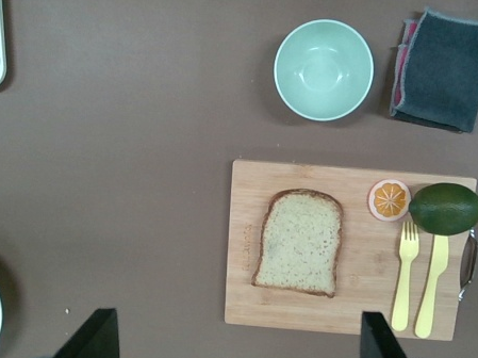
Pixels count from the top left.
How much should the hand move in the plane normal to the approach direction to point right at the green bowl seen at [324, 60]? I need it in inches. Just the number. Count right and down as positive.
+3.3, -6.3

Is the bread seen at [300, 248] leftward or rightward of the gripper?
right

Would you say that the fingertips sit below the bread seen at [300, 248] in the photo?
yes

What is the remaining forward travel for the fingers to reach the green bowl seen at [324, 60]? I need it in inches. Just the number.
15.3

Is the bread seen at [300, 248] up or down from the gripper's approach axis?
down

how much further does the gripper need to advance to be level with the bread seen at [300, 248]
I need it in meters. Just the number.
0.397

